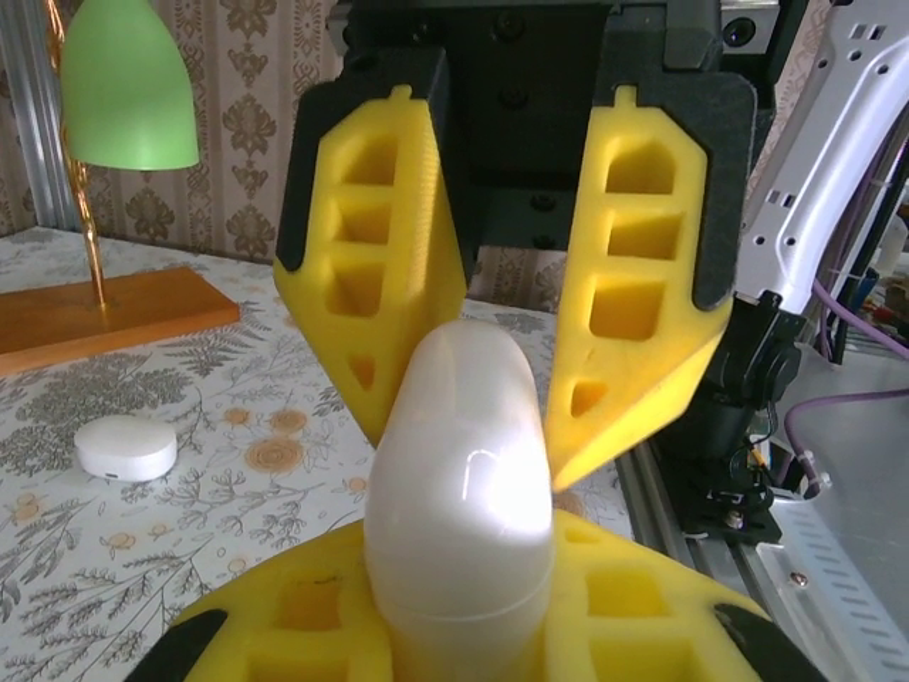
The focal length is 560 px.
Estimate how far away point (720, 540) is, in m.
0.384
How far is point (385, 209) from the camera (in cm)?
9.8
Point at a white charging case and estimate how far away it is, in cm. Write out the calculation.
Pixel: (127, 449)
Endpoints: (125, 415), (125, 480)
Span in pixels = 480 − 415 = 65 px
Real span ≈ 4.3 cm
Distance from the camera = focal length × real span / span in pixels = 560 × 4.3 / 65 = 37.0 cm
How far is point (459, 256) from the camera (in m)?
0.132
